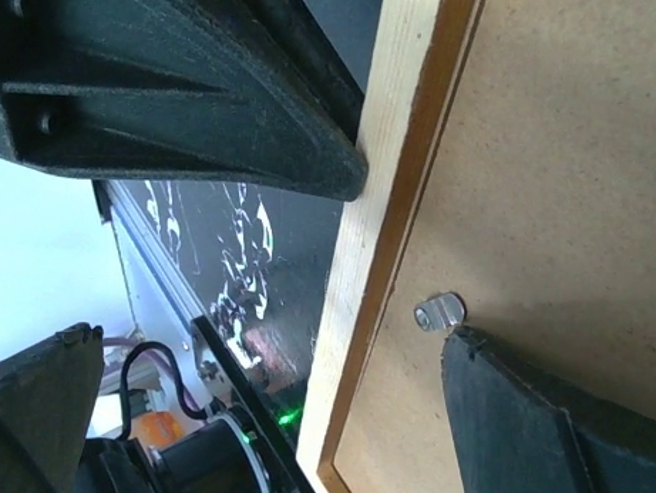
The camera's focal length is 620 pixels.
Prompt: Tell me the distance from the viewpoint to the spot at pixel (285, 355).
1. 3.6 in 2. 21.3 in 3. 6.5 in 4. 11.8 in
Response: 4

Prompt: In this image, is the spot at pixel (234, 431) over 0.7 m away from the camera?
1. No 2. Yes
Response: 1

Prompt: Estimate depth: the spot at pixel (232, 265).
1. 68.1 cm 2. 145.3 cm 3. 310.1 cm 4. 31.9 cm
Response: 4

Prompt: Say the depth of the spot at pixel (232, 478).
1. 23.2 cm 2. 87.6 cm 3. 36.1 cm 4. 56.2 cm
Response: 3

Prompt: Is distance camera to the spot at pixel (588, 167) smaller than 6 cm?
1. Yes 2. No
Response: 2

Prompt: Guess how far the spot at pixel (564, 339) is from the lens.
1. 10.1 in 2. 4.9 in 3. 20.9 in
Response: 2

